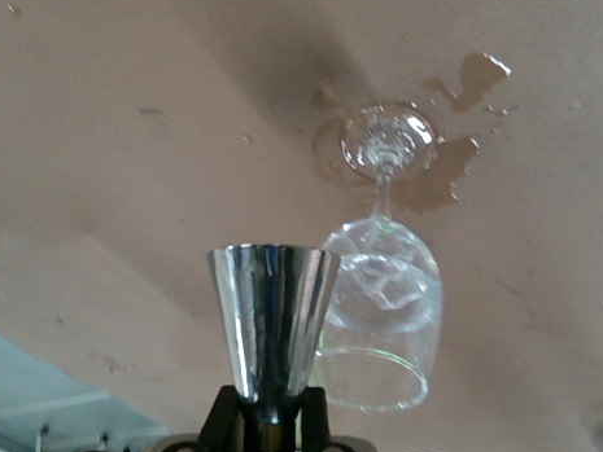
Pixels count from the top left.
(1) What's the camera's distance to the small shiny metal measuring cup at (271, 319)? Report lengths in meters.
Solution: 0.141 meters
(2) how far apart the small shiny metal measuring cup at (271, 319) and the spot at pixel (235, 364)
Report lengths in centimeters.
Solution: 1.9 centimeters
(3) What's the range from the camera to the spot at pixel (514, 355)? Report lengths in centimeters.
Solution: 54.1 centimeters
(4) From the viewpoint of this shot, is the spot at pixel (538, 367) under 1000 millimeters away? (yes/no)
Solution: Yes
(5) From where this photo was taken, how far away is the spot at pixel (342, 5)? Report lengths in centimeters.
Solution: 31.0 centimeters
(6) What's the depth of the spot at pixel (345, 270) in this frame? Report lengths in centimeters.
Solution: 29.0 centimeters
